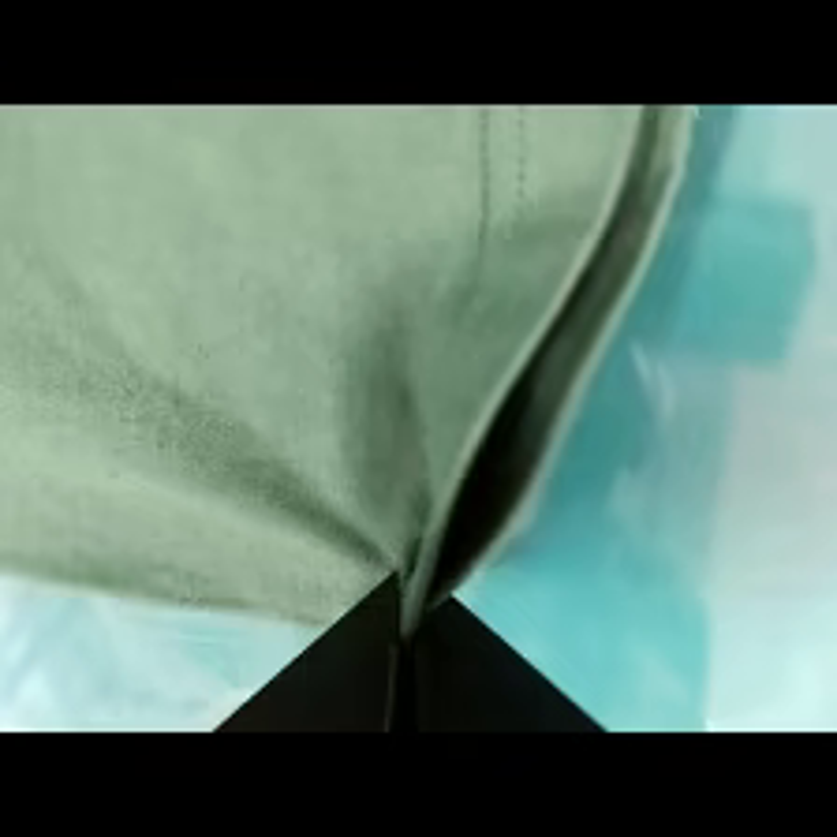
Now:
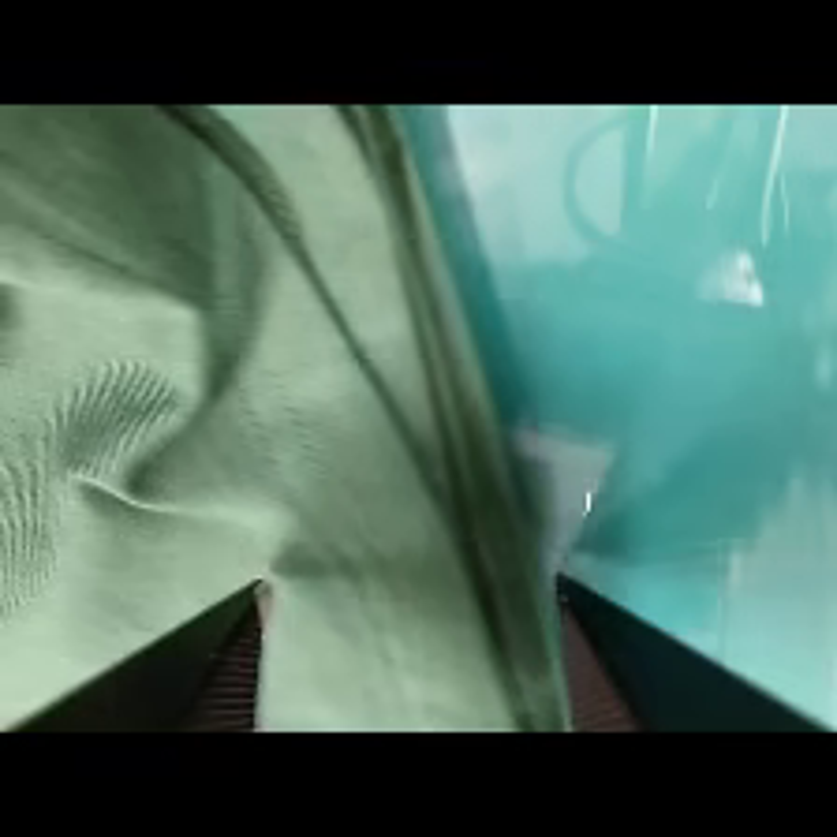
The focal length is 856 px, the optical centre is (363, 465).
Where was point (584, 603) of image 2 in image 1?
on the gripper
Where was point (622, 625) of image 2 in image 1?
on the gripper
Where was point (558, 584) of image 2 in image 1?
on the gripper
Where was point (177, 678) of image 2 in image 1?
on the gripper
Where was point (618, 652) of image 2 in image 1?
on the gripper
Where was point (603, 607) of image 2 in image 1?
on the gripper
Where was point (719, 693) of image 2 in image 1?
on the gripper
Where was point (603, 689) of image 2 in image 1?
on the gripper
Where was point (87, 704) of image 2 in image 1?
on the gripper
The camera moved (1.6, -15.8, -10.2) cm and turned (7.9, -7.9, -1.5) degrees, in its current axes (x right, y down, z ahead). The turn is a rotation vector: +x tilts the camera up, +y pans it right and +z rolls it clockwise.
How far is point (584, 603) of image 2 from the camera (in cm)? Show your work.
Match in image 1: it moves with the camera, so can't triangulate
Depth ≈ 14.8 cm
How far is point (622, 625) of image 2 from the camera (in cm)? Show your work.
Match in image 1: it moves with the camera, so can't triangulate
Depth ≈ 13.7 cm
